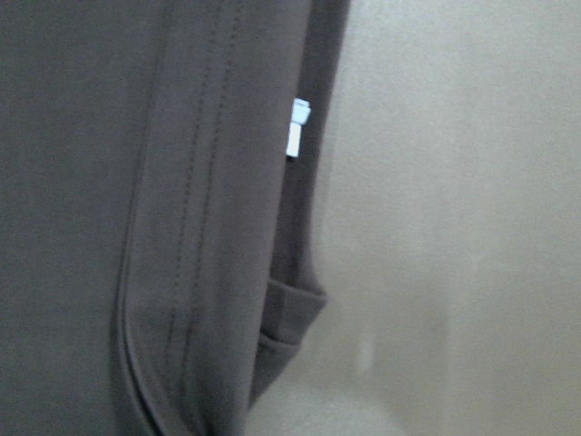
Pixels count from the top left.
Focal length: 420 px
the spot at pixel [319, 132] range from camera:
14 centimeters.
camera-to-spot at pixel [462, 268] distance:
16 centimeters.
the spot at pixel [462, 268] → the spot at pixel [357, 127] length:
7 centimeters.
